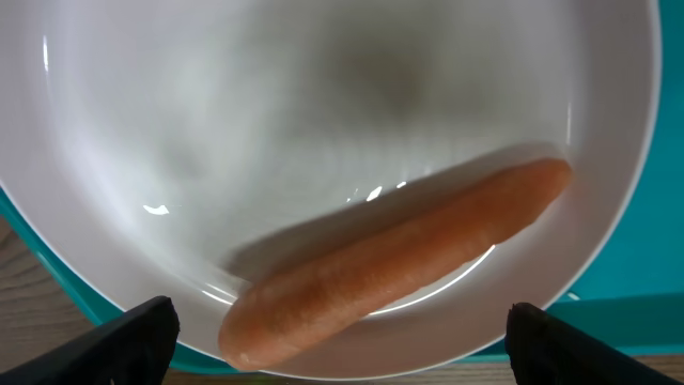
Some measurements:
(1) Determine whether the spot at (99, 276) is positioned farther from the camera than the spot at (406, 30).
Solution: Yes
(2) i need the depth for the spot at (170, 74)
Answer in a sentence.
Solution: That's 10.7 centimetres.
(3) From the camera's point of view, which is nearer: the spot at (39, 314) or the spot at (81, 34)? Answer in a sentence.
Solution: The spot at (81, 34) is in front.
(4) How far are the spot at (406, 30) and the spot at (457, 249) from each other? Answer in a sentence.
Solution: It comes to 6.3 centimetres.
